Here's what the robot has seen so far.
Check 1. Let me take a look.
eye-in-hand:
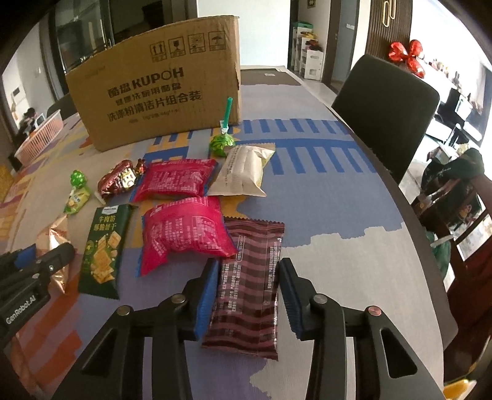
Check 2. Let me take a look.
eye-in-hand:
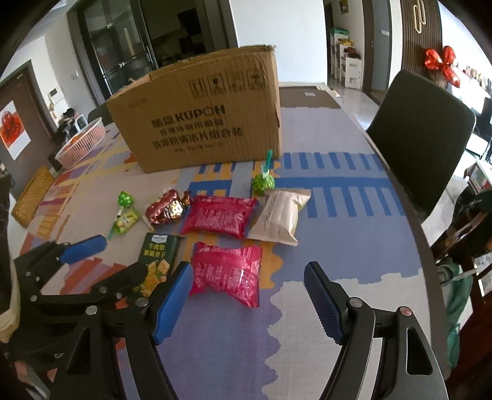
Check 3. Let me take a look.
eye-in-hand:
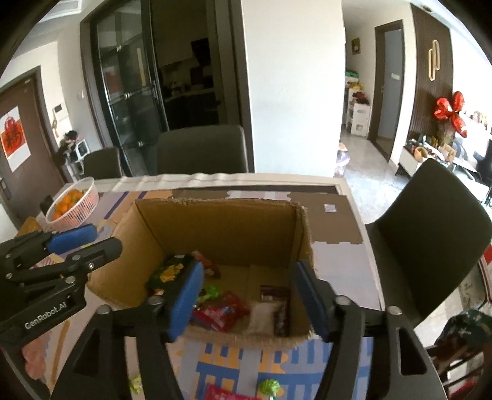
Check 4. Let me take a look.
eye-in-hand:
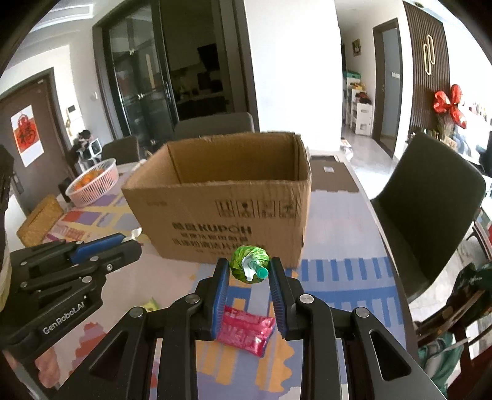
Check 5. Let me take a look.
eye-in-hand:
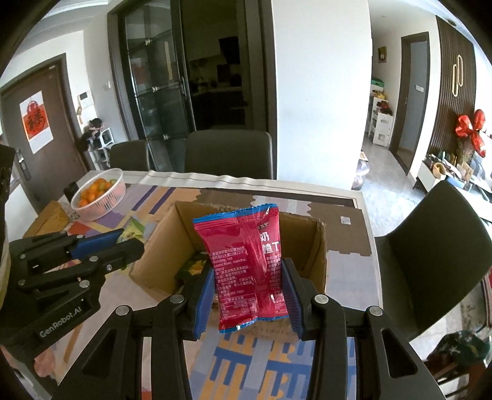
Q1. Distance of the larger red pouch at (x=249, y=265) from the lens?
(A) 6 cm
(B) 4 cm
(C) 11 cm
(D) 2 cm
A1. (C)

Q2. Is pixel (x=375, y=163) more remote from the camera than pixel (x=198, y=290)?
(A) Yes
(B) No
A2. (A)

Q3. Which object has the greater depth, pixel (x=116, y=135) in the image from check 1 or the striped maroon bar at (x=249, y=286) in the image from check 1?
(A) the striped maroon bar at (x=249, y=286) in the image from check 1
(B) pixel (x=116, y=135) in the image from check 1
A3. (B)

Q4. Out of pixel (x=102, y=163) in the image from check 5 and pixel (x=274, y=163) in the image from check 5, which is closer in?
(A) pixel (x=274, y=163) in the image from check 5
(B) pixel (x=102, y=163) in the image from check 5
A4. (A)

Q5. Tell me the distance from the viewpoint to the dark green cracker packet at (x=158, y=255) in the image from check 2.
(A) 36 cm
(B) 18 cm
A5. (B)

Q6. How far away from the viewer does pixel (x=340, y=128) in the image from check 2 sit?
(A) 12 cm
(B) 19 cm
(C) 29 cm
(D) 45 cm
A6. (C)

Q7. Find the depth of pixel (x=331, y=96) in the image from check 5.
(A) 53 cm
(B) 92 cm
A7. (B)

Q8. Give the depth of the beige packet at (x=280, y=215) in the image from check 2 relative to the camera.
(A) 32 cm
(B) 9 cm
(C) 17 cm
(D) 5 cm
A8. (C)

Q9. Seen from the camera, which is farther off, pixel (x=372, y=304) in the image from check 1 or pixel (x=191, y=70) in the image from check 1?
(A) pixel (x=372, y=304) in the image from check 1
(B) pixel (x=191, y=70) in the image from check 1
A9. (B)

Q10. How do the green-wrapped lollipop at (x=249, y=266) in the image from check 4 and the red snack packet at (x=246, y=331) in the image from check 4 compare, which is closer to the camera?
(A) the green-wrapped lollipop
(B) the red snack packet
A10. (A)

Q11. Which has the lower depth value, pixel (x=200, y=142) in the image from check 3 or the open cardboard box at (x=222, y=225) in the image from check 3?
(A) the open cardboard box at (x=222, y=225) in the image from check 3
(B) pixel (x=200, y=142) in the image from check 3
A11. (A)

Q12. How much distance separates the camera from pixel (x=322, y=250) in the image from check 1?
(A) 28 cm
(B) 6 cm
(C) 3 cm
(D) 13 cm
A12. (D)

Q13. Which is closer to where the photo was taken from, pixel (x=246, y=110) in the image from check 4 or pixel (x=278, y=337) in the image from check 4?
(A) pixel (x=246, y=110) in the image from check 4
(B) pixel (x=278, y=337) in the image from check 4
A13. (B)

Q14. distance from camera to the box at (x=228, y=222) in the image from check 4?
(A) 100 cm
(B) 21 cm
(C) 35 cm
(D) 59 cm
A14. (B)

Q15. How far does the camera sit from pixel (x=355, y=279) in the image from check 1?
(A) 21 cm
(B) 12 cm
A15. (B)

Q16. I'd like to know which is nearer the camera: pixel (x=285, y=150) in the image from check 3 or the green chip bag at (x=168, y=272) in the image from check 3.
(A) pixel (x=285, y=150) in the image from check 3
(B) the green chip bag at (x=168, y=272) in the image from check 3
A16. (B)

